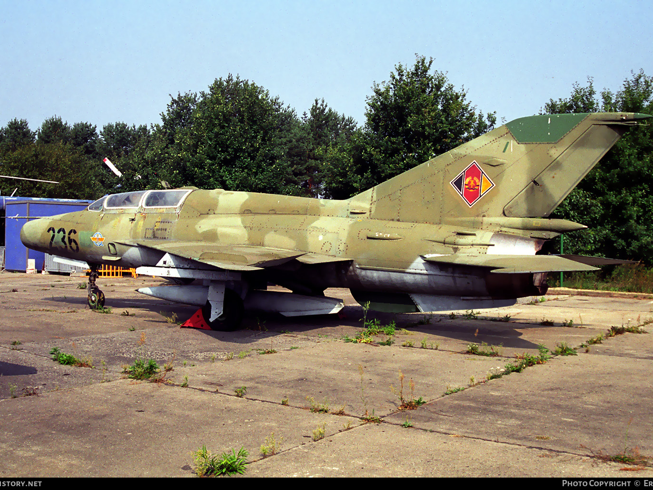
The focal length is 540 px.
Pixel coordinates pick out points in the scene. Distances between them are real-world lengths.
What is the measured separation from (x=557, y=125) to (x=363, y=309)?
7144 mm

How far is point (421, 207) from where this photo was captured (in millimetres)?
11317

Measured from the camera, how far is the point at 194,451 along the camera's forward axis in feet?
15.4

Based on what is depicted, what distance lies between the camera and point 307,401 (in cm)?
627

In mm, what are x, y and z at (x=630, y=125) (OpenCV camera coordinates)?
(5535, -2170, 9829)

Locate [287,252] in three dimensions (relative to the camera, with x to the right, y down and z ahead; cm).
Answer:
(-83, 16, 1166)

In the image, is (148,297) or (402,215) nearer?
(402,215)

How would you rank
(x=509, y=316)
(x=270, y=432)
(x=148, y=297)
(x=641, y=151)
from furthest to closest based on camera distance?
(x=641, y=151) → (x=148, y=297) → (x=509, y=316) → (x=270, y=432)

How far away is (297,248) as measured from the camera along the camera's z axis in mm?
11979

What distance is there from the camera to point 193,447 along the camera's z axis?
188 inches

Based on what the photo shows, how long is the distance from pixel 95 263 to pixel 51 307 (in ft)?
5.64

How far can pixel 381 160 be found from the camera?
2781 centimetres

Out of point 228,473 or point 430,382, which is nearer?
point 228,473

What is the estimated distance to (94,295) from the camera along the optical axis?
46.7ft

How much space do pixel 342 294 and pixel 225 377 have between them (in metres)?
11.7

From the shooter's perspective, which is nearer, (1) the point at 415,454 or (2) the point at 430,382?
(1) the point at 415,454

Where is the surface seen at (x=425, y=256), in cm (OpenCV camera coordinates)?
(192, 22, 1052)

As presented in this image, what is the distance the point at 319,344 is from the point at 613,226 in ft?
60.0

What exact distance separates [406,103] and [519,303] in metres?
14.5

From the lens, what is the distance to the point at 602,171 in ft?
78.2

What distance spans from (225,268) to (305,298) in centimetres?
250

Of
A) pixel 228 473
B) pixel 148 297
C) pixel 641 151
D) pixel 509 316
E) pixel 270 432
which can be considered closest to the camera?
pixel 228 473

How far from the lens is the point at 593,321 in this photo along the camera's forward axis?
12.9 m
